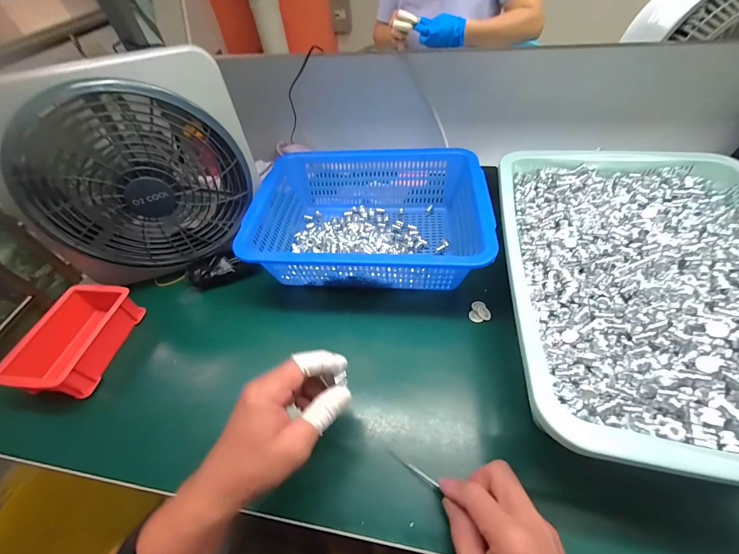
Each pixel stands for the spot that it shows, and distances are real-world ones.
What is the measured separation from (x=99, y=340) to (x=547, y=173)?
67.6 cm

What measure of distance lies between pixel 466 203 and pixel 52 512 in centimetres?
180.6

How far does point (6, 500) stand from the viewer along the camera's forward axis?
1.099m

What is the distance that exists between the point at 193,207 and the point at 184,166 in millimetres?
64

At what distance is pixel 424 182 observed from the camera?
581 millimetres

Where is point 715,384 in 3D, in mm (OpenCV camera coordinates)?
(307, 95, 277)

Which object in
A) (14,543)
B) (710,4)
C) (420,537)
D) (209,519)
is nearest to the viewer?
(209,519)

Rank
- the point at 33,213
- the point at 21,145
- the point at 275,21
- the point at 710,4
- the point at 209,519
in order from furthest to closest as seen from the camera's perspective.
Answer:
the point at 275,21 → the point at 710,4 → the point at 33,213 → the point at 21,145 → the point at 209,519

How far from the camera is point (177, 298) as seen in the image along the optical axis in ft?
1.731

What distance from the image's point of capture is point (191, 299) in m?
0.535

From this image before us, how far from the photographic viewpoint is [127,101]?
0.383 m

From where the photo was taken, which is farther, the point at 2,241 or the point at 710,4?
the point at 2,241

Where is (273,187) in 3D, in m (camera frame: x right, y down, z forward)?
(-0.157, -0.148, 0.513)

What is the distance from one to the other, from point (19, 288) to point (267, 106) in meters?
1.240

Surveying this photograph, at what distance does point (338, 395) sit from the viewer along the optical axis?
0.286 metres

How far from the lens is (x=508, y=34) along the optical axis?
0.868m

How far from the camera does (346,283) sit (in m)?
0.479

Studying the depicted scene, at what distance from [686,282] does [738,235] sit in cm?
12.7

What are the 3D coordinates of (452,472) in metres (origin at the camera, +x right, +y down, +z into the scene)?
(0.088, 0.207, 0.331)

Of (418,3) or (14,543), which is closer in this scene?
(418,3)

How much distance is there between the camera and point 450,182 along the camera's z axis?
0.564 meters

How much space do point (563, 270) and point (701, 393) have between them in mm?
157

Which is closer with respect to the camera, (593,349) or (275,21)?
(593,349)
